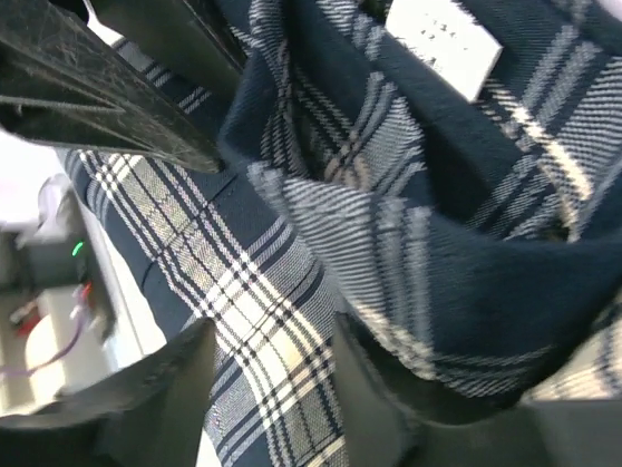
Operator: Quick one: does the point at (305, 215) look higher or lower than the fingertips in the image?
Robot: The point at (305, 215) is higher in the image.
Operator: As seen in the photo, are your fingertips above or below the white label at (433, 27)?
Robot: The fingertips appear below the white label at (433, 27) in the photo.
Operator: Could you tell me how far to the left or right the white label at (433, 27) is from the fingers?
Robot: 4.0 cm to the right, more or less.
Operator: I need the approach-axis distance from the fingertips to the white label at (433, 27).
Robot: 3.2 cm from the fingertips.
